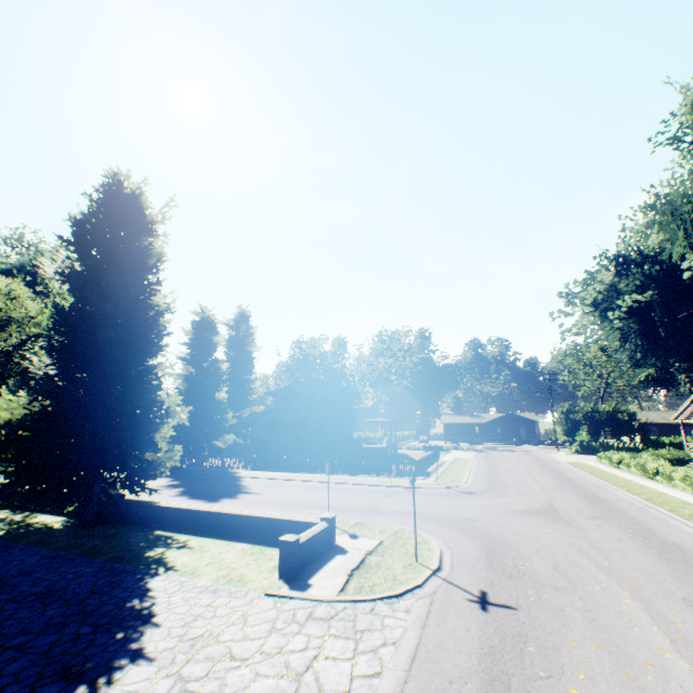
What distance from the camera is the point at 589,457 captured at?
42.6m

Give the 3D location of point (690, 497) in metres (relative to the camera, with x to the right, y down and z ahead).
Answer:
(18.48, 8.12, 18.62)

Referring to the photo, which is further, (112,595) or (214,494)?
(214,494)

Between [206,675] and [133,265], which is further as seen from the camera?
[133,265]

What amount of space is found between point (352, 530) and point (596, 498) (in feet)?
48.2

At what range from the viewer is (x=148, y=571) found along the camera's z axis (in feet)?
31.2

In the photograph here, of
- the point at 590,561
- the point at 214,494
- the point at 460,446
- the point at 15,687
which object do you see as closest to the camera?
the point at 15,687

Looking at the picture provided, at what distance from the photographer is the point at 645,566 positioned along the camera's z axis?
9.77 meters

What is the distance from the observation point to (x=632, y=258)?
20781 millimetres

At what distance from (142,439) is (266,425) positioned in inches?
859

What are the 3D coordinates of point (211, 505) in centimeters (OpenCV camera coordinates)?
(-658, 774, 1691)

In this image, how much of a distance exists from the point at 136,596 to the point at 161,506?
251 inches

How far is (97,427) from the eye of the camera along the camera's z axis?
13.8 m

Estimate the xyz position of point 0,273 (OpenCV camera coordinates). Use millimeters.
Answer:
(-43713, -9235, 43781)

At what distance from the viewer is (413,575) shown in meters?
8.98

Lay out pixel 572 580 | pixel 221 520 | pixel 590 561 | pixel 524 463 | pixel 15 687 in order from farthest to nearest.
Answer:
1. pixel 524 463
2. pixel 221 520
3. pixel 590 561
4. pixel 572 580
5. pixel 15 687

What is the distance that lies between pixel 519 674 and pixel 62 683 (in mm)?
7176

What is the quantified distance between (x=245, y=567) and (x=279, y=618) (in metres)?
3.09

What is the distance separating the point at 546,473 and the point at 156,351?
98.0 ft

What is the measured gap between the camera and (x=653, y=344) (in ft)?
62.6

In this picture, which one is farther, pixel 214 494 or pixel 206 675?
pixel 214 494

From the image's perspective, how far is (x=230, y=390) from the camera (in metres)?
61.1

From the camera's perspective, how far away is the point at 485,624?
6.93 meters
